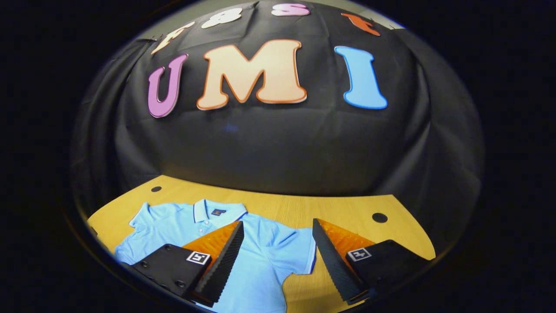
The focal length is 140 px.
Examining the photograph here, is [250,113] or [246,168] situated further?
[246,168]

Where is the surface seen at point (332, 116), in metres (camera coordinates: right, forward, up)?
(0.162, 0.384, 0.151)

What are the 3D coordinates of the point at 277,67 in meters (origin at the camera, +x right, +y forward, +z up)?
(-0.004, 0.348, 0.333)

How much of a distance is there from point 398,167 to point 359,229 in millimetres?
352

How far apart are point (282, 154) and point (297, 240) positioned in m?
0.29

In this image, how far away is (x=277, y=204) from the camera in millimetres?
440

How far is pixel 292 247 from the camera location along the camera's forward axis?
0.832 ft

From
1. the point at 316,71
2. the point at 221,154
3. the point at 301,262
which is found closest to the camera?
the point at 301,262

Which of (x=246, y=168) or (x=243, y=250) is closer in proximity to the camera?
(x=243, y=250)

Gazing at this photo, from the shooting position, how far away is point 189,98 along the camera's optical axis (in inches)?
15.24

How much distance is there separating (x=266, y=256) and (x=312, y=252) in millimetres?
102

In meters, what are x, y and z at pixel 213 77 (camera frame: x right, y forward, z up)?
(-0.225, 0.360, 0.322)

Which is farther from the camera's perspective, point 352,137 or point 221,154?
point 221,154

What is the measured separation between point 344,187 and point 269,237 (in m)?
0.34

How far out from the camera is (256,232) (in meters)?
0.30

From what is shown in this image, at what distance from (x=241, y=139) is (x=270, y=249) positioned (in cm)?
37.3

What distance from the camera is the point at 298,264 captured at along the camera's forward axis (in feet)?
0.68

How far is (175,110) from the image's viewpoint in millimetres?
405

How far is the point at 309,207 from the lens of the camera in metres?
0.42

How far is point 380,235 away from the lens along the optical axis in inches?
9.76

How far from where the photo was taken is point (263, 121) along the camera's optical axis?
16.30 inches

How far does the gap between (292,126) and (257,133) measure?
11.3cm

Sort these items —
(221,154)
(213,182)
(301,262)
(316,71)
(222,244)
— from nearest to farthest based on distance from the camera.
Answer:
1. (222,244)
2. (301,262)
3. (316,71)
4. (221,154)
5. (213,182)
